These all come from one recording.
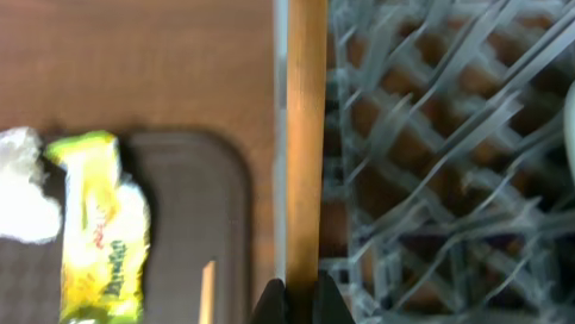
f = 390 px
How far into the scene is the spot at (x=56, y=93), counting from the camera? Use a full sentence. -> Judging by eye, the spot at (x=56, y=93) is 12.0 inches from the camera.
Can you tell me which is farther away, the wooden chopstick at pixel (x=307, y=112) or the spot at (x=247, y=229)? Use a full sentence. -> Between the wooden chopstick at pixel (x=307, y=112) and the spot at (x=247, y=229), the greater distance from the camera belongs to the spot at (x=247, y=229).
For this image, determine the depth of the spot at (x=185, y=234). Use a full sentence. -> Measured from the camera, the spot at (x=185, y=234) is 10.4 inches away.
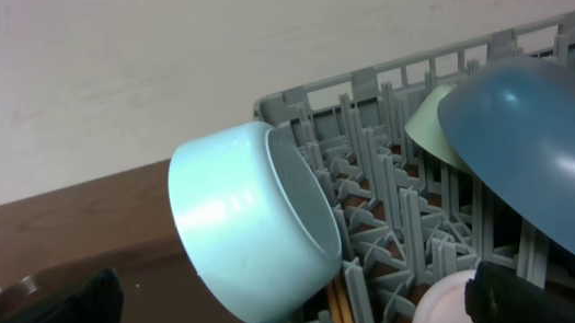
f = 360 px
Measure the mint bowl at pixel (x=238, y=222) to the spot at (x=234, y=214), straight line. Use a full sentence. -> From the mint bowl at pixel (x=238, y=222) to the spot at (x=234, y=214) it is 0.2 inches.
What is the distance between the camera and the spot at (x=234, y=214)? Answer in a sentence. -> The camera's distance to the spot at (x=234, y=214) comes out to 6.4 inches.
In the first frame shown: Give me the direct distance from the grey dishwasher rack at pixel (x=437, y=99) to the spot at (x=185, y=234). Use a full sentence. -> The distance separating the grey dishwasher rack at pixel (x=437, y=99) and the spot at (x=185, y=234) is roughly 7.9 inches.
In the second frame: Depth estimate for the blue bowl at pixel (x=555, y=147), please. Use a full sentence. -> The camera's distance to the blue bowl at pixel (x=555, y=147) comes out to 6.7 inches.
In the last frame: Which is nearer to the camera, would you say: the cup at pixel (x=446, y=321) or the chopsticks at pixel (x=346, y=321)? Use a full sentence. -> Of the cup at pixel (x=446, y=321) and the chopsticks at pixel (x=346, y=321), the camera is closer to the cup.
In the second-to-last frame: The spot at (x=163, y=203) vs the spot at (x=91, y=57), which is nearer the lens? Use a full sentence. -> Of the spot at (x=163, y=203) and the spot at (x=91, y=57), the camera is closer to the spot at (x=163, y=203).
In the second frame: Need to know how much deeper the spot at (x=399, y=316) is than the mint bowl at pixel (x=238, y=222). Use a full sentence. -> The depth of the spot at (x=399, y=316) minus the depth of the mint bowl at pixel (x=238, y=222) comes out to 3.5 inches.
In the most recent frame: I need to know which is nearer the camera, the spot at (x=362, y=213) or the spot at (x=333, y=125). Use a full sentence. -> Between the spot at (x=362, y=213) and the spot at (x=333, y=125), the one closer to the camera is the spot at (x=362, y=213).
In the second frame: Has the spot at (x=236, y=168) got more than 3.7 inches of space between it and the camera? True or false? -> True
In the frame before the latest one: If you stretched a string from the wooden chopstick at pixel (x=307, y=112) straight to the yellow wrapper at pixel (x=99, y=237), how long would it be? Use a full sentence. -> Measured point to point, the wooden chopstick at pixel (x=307, y=112) and the yellow wrapper at pixel (x=99, y=237) are 9.0 inches apart.
